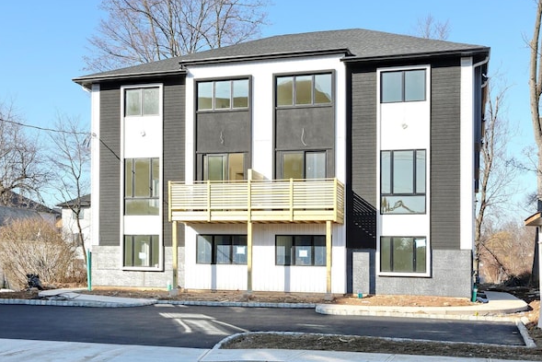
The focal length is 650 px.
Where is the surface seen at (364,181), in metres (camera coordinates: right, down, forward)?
(3.44, 0.00, 23.91)

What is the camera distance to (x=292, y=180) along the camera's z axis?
74.5 feet

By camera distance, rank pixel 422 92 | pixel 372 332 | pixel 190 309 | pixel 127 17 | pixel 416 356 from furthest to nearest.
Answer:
pixel 127 17 → pixel 422 92 → pixel 190 309 → pixel 372 332 → pixel 416 356

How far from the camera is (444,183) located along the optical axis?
23.0 m

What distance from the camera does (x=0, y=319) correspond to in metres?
16.9

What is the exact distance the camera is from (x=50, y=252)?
88.2ft

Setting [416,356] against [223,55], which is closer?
[416,356]

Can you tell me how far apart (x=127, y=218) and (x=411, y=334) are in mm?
15986

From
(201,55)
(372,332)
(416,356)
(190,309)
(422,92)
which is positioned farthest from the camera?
(201,55)

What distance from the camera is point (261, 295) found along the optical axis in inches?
919

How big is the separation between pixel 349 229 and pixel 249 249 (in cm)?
372

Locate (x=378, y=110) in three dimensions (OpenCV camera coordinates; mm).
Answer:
(3939, -2559, 23886)

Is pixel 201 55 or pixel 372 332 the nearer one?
pixel 372 332

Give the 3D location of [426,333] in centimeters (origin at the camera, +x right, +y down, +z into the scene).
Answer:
(330, 325, 1384)

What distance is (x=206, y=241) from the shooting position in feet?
84.1

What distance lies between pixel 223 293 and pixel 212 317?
7153 mm

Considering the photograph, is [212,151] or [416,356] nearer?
[416,356]

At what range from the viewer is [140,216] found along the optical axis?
87.6ft

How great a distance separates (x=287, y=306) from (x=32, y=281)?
10460mm

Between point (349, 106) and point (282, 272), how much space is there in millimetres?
6664

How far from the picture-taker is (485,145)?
40.0m

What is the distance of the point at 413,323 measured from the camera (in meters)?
15.8

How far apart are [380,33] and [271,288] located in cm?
1165
